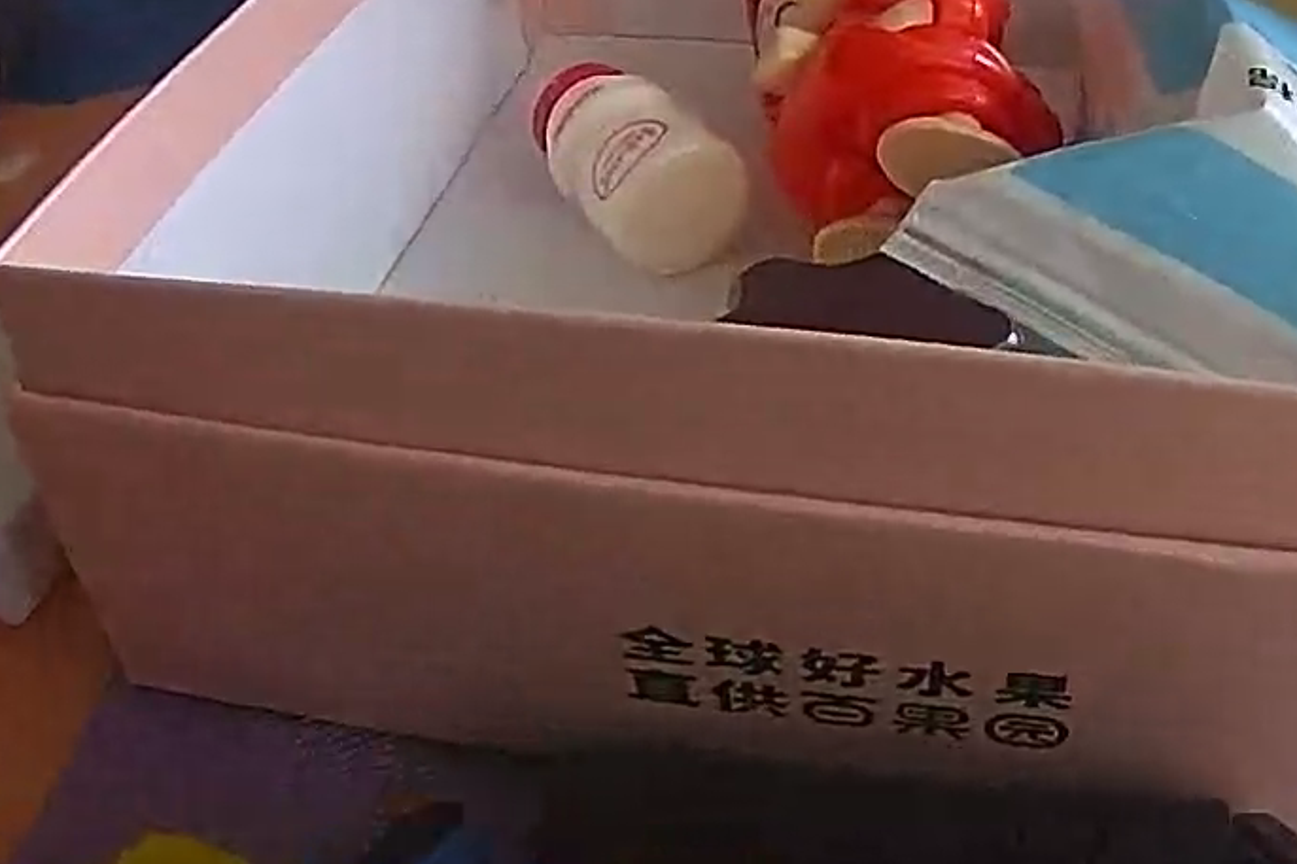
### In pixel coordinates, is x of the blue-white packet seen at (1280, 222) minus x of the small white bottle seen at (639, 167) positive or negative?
Positive

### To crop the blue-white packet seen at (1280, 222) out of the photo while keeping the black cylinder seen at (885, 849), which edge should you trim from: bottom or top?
Top

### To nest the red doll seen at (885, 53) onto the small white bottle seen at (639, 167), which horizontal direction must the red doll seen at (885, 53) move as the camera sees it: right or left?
Left

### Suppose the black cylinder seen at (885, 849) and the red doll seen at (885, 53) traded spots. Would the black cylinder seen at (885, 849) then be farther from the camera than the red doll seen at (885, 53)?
Yes

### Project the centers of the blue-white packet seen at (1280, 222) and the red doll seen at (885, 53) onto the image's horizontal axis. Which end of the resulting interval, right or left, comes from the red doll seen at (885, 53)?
Left

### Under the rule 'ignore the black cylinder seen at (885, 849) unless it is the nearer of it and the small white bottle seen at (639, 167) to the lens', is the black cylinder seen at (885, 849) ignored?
No

